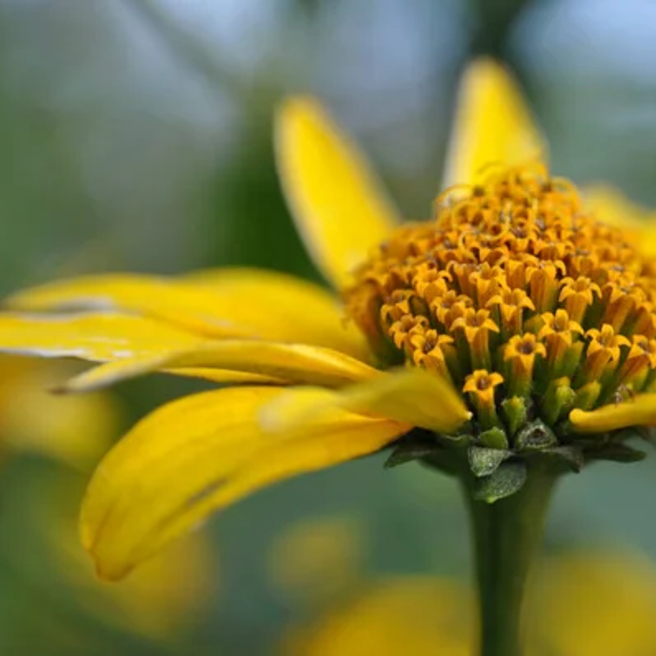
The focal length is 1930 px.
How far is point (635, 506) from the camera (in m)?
0.130
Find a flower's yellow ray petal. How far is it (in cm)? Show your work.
Location: (201, 307)
Edge pixels: (7, 300), (356, 337)
Apparent span = sqrt((356 - 7)^2 + (337 - 300)^2) = 351 px
Real span: about 1.8 cm
Depth = focal length * real span / apparent span = 1930 * 1.8 / 351 = 9.9 cm
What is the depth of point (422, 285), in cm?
9.3
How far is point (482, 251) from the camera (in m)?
0.095
